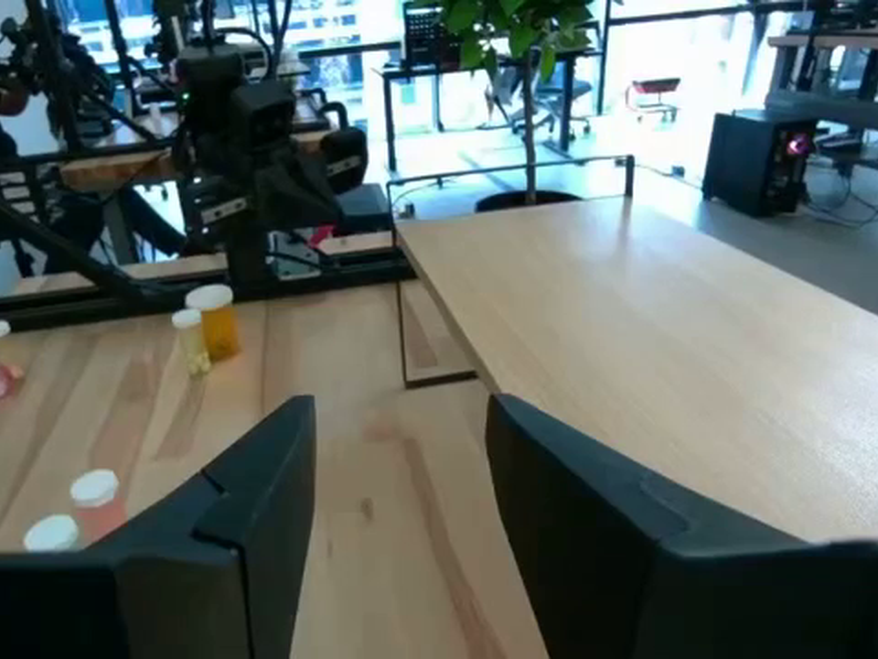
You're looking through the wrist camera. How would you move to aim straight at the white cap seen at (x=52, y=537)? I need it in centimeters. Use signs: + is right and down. (-18, 16)
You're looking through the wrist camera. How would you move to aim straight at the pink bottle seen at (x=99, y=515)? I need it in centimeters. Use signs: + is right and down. (-17, 17)
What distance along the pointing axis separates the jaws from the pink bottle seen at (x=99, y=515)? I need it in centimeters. 19
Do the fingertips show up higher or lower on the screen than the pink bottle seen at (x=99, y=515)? higher
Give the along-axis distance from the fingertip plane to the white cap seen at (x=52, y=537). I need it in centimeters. 16
